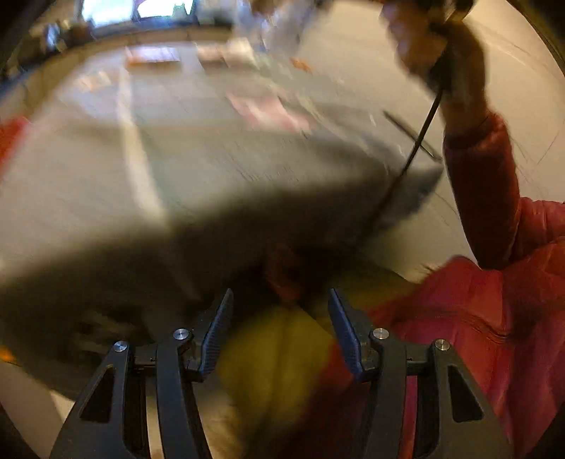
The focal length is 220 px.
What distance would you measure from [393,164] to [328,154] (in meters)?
0.103

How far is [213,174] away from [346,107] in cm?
32.2

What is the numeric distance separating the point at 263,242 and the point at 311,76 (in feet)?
1.770

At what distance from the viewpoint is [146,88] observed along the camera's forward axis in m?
0.190

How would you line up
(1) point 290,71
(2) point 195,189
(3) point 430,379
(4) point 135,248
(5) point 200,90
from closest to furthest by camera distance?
(3) point 430,379, (4) point 135,248, (2) point 195,189, (5) point 200,90, (1) point 290,71

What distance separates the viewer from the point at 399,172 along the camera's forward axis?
217mm

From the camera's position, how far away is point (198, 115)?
0.556 ft

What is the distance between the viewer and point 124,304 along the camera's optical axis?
9.9 centimetres

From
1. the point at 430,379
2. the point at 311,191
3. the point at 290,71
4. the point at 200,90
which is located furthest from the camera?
the point at 290,71

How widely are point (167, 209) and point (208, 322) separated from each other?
5.9 cm

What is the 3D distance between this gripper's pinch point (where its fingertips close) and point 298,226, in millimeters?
53

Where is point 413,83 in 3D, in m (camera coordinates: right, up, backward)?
(0.394, 0.449, -0.435)

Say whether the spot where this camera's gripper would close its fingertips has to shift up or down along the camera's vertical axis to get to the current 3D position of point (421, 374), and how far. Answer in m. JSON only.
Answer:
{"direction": "down", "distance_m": 0.019}

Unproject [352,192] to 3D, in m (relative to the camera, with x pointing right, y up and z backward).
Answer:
(0.061, 0.036, -0.175)

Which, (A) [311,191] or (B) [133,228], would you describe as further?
(A) [311,191]

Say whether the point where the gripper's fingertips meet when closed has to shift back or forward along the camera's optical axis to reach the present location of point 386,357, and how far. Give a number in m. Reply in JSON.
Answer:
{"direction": "back", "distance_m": 0.073}

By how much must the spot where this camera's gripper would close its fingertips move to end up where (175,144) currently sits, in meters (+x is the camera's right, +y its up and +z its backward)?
(-0.075, 0.099, -0.001)

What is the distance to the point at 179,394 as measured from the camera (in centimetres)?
4.4

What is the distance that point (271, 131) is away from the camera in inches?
7.10

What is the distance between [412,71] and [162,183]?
8.18 inches

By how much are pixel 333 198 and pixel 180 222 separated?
113 mm

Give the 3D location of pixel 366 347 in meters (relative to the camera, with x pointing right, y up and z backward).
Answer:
(0.031, -0.041, -0.067)

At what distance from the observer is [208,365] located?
64 millimetres

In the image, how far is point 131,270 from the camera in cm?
9.1

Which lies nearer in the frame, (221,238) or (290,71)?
(221,238)

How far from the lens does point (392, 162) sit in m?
0.229

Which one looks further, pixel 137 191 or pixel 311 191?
pixel 311 191
